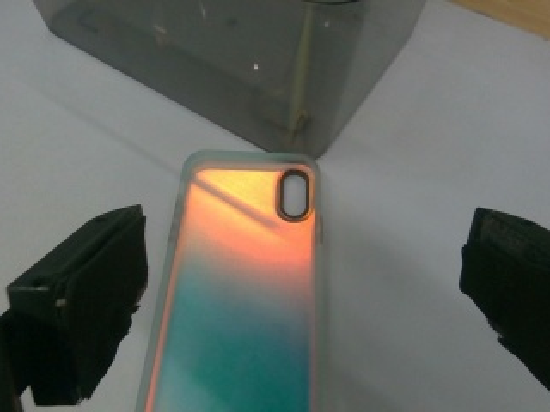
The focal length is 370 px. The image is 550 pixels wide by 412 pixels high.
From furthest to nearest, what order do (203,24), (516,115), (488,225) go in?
(516,115), (203,24), (488,225)

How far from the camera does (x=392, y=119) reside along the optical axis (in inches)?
9.21

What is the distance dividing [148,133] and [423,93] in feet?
0.580

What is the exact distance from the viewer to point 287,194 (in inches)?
8.04

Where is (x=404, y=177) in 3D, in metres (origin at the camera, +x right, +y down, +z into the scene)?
(0.074, -0.016, 0.214)

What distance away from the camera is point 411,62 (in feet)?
0.852

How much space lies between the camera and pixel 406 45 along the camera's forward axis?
26.9 cm

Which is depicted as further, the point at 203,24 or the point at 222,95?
the point at 222,95

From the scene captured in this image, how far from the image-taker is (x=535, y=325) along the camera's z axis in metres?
0.071

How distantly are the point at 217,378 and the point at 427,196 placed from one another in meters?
0.143

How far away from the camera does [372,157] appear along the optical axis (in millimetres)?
219

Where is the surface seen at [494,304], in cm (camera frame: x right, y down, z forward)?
(4.7, 2.1, 8.1)

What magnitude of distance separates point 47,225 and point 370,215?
0.169 m

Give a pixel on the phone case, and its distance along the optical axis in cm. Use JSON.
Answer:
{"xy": [241, 290], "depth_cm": 17.8}

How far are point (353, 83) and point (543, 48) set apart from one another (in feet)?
0.622

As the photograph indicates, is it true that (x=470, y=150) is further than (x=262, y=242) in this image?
Yes

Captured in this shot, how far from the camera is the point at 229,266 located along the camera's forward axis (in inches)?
7.22

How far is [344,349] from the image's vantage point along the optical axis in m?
0.168
